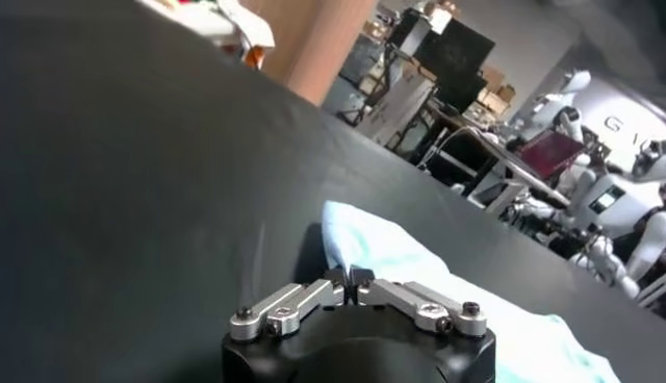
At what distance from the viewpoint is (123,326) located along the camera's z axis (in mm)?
140

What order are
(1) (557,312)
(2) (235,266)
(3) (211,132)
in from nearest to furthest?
(2) (235,266)
(3) (211,132)
(1) (557,312)

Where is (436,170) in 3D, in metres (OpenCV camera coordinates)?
(1.154, -0.280, 3.921)

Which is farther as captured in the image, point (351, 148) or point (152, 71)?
point (351, 148)

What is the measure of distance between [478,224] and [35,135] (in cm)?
53.5

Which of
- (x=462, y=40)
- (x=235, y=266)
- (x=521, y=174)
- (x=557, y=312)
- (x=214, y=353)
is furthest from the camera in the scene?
(x=462, y=40)

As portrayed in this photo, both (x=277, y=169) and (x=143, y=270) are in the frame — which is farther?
(x=277, y=169)

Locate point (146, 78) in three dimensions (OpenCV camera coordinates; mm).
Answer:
(-186, -114, 333)

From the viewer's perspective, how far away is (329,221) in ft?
0.869

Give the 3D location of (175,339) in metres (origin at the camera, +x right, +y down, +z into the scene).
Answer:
(-0.069, 0.063, 0.147)

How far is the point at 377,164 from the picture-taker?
0.509 m

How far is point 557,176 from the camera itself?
1.684m

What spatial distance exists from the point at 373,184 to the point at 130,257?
307 mm

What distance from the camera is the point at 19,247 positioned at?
14.3 centimetres

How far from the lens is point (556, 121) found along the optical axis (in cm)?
270.5

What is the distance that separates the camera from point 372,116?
3.047 meters

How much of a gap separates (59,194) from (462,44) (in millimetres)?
2316

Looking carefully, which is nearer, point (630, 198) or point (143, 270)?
point (143, 270)

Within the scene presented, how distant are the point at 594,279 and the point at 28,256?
2.762ft

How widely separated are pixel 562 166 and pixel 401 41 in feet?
6.064

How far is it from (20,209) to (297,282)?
0.144 metres

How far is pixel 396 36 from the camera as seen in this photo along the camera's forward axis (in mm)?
3018

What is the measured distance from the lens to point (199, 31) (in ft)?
2.081
